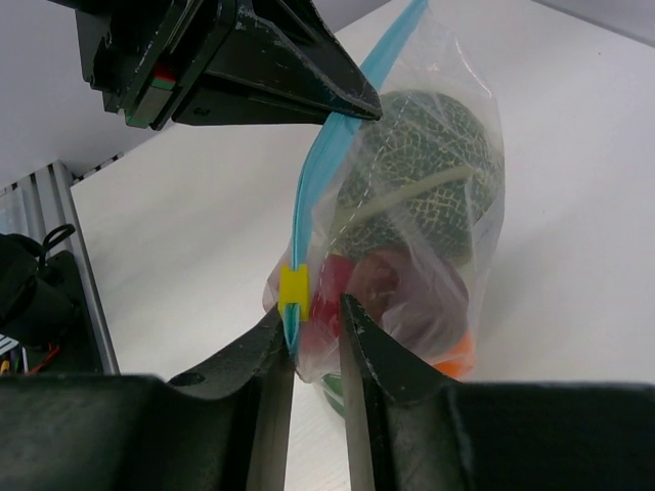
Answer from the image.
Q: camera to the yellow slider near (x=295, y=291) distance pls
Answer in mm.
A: around 121 mm
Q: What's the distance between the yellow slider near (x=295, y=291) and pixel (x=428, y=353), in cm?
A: around 10.3 cm
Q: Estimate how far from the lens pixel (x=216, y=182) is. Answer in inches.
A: around 20.3 in
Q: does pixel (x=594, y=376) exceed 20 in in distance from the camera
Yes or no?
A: no
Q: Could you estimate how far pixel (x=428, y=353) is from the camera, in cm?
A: around 19.5 cm
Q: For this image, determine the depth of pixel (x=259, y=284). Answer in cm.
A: around 41.8 cm
